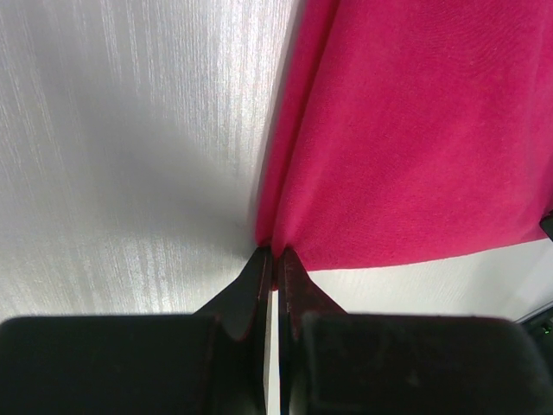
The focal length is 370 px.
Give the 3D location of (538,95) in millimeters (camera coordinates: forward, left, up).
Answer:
(158, -113, 48)

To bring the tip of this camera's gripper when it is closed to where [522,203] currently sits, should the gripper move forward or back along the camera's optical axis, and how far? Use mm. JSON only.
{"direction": "forward", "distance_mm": 39}

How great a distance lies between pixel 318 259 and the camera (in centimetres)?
15.4

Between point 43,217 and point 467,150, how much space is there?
15.4cm

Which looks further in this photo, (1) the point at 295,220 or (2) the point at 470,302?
(2) the point at 470,302

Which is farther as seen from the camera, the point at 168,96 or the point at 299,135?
the point at 299,135

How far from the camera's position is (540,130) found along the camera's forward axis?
0.175 metres

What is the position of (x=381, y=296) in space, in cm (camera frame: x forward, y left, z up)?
(21.9, -6.2, -5.3)

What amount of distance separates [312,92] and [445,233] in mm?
111

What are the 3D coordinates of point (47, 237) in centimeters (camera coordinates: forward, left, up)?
(10.4, 6.4, -0.8)

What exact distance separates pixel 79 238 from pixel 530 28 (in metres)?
0.163

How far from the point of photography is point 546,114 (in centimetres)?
17.1

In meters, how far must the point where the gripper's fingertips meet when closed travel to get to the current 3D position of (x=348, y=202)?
0.037

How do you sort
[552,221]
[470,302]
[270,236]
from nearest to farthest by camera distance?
[270,236] < [552,221] < [470,302]

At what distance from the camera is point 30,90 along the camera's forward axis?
8.2 cm

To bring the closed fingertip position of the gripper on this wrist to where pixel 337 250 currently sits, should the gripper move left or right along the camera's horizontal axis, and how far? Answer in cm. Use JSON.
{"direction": "right", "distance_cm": 2.7}

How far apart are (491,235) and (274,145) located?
0.143 m

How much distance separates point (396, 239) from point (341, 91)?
0.261 ft

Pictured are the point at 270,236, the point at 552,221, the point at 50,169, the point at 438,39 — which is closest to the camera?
the point at 50,169

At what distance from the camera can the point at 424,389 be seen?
30 millimetres

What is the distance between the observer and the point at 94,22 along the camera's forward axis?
0.262ft

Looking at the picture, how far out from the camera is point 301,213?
13.7cm

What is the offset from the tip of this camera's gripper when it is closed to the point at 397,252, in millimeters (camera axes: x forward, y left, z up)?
(23, -58, -2)

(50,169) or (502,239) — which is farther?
(502,239)

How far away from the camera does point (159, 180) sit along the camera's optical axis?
0.358ft

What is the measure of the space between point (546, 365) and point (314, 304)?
18.72 inches

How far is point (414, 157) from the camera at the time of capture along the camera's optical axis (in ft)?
0.471
